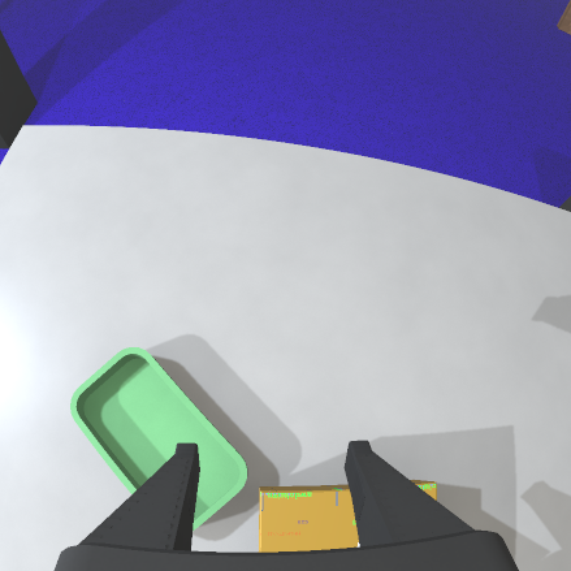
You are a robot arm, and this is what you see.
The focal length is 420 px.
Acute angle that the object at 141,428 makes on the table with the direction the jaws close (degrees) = 47
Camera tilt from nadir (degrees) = 24
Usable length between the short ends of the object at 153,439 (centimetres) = 10.0
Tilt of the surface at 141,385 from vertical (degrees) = 90
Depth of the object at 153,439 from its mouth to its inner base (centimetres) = 1.2
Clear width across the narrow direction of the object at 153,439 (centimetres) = 5.4
